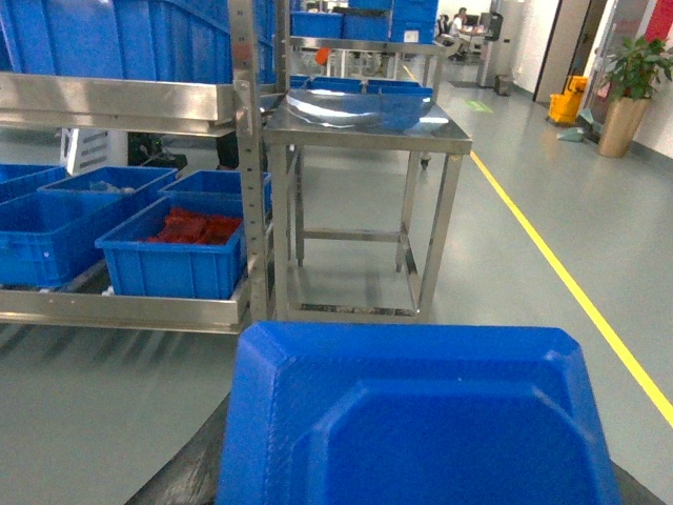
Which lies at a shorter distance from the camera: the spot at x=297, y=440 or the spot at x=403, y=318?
spot at x=297, y=440
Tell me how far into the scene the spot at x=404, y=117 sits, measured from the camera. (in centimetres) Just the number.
132.0
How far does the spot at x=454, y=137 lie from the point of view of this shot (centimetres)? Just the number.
113.1
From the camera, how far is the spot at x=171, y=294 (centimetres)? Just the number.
117.3
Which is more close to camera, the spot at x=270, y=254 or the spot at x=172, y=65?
spot at x=172, y=65
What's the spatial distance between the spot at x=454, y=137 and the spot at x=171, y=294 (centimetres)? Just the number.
88.0
